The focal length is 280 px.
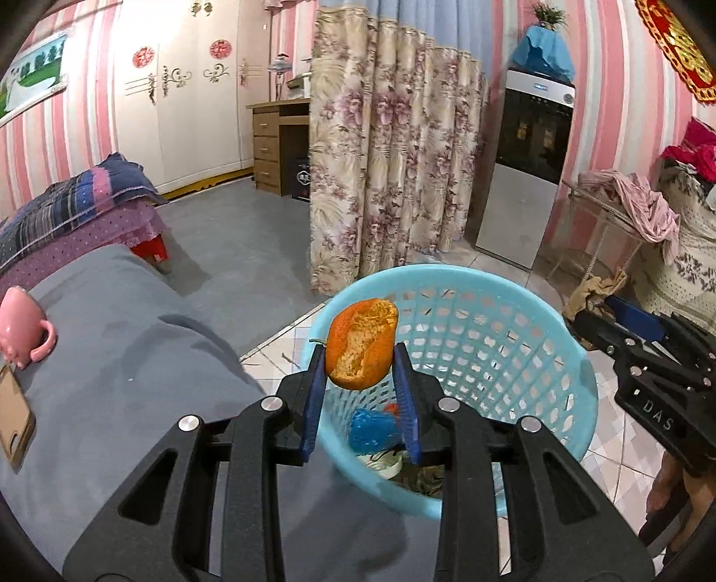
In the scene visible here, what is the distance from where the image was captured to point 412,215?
3.309 feet

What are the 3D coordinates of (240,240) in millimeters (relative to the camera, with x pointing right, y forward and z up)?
(-638, 1407, 243)

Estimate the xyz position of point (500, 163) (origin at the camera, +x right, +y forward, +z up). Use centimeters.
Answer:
(70.3, 113.7, 59.7)

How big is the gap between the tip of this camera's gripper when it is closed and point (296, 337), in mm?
787

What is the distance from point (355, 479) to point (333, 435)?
2.9 cm

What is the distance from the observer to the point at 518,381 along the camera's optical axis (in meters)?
0.269

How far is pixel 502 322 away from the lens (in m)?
0.285

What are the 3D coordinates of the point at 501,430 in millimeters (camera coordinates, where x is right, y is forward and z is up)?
(42, 65, -43)

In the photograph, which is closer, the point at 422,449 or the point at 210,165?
the point at 422,449

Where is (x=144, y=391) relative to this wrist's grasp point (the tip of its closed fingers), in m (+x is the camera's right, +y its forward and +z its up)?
(-0.162, 0.022, -0.046)

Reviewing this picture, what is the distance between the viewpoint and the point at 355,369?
103 millimetres

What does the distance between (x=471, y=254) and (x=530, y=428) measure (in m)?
1.470

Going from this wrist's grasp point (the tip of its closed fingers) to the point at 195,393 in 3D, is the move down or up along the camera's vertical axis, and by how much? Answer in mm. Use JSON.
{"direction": "down", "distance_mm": 44}

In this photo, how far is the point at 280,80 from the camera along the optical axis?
6.321 feet

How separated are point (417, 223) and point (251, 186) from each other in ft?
5.788

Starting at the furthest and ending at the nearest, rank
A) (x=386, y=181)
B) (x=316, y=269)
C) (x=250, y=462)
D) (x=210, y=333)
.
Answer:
(x=316, y=269)
(x=386, y=181)
(x=210, y=333)
(x=250, y=462)

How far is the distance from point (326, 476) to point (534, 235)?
1.455 metres

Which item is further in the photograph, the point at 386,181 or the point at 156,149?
the point at 156,149

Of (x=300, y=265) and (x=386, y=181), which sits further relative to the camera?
(x=300, y=265)

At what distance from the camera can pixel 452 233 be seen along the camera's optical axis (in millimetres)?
1210

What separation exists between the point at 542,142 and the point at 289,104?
1569mm

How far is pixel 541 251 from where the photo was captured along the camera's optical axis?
4.581 ft

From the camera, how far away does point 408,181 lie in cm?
90.9

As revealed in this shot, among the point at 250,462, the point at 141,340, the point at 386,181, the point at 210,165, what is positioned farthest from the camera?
the point at 210,165

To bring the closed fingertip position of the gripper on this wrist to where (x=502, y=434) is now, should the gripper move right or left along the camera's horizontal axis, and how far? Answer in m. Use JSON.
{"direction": "right", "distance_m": 0.042}

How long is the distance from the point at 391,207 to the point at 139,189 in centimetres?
98.7

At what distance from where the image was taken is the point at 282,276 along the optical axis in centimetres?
115.2
